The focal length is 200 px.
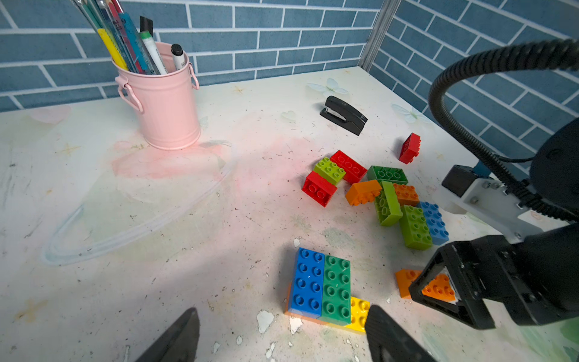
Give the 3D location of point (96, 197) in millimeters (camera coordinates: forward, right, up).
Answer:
(277, -254, -4)

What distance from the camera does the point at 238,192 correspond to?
0.32 m

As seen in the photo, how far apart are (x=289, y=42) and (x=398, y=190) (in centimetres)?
44.5

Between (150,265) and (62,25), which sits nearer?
(150,265)

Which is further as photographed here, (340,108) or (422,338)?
(340,108)

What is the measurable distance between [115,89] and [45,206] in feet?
0.87

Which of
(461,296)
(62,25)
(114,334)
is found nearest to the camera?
(461,296)

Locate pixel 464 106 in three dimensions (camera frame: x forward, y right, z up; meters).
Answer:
(0.539, 0.483, 0.218)

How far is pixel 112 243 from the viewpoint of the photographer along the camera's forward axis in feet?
0.81

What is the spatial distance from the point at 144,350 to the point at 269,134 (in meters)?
0.35

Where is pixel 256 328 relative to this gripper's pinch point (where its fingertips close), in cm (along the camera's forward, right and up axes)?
(12.9, -2.9, -9.0)

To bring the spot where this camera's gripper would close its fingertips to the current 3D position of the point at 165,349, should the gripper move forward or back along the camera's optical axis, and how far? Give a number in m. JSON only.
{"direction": "back", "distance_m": 0.028}

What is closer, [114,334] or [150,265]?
[114,334]

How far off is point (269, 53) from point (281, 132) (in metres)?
0.24

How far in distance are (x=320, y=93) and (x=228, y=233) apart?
1.410 ft

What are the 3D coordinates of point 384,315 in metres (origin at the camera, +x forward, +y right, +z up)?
(0.082, 0.041, -0.046)

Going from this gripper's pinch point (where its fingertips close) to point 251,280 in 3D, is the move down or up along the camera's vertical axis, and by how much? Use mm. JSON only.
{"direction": "down", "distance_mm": 50}

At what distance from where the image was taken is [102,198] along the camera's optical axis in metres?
0.28

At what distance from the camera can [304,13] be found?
494mm

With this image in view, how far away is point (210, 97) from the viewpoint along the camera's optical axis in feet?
1.45

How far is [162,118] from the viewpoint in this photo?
11.80 inches

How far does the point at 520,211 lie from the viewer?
0.18 meters

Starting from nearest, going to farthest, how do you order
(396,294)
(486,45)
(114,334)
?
(114,334), (396,294), (486,45)

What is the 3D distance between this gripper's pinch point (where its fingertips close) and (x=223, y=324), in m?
0.16

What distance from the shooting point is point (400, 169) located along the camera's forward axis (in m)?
0.38

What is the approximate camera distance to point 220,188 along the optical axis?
12.51 inches

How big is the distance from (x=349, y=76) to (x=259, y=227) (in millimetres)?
559
